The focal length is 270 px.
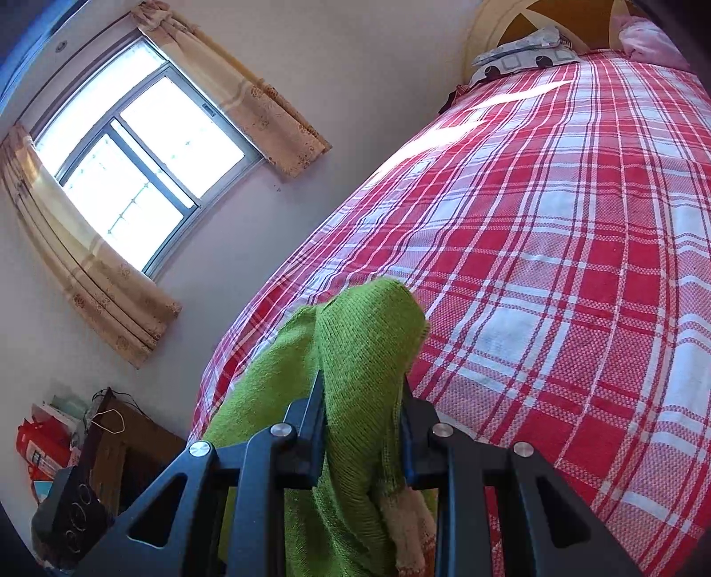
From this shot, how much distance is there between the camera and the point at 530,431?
122 mm

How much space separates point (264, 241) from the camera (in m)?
1.33

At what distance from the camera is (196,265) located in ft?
3.94

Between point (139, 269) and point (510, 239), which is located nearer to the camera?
point (510, 239)

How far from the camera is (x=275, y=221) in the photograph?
133.9 cm

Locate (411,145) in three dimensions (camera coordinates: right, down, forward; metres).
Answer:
(0.159, -0.466, 0.690)

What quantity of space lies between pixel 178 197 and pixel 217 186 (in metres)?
0.22

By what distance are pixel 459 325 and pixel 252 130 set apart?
1.36m

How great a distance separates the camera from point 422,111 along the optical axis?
158.3 cm

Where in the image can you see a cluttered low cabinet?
[116,440]

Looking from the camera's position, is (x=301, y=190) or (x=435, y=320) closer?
(x=435, y=320)

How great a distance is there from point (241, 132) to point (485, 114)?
1.11m

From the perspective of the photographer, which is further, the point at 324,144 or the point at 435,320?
the point at 324,144

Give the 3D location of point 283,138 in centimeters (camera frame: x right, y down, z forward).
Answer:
(-36.4, -82.1, 112.7)

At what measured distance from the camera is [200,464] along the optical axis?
0.188 feet

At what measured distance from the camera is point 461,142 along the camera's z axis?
1.560ft

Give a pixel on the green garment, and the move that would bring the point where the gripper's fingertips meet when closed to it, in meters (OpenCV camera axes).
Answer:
(368, 336), offset (0.003, -0.025, -0.028)

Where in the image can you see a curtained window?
[133,168]

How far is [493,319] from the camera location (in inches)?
7.49

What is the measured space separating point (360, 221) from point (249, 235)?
99.0 cm
